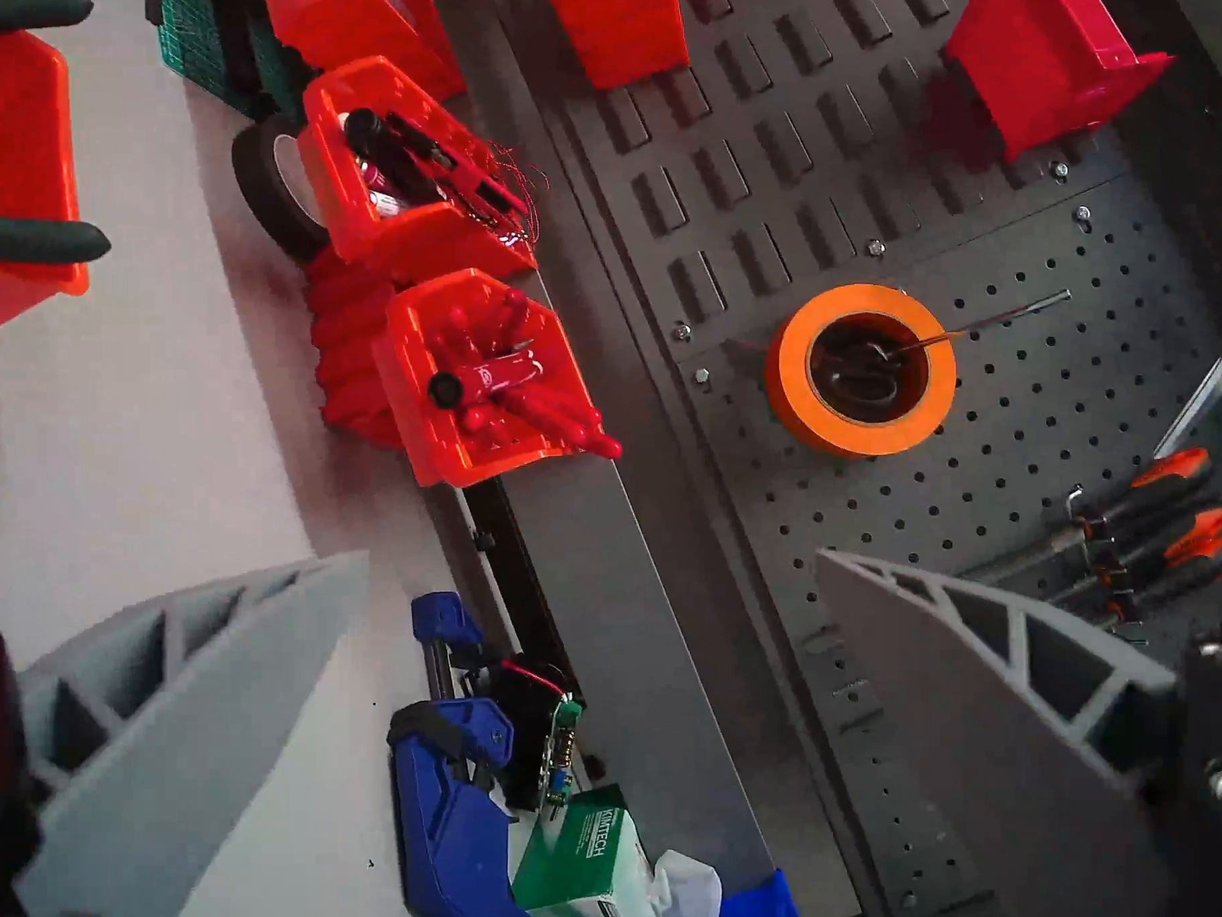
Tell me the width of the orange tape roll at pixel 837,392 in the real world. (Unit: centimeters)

12.6 centimeters

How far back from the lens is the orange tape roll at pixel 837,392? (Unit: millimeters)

424 millimeters

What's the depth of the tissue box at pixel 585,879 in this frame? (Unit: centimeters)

37.4 centimeters

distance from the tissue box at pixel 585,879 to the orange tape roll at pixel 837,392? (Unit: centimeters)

34.7 centimeters

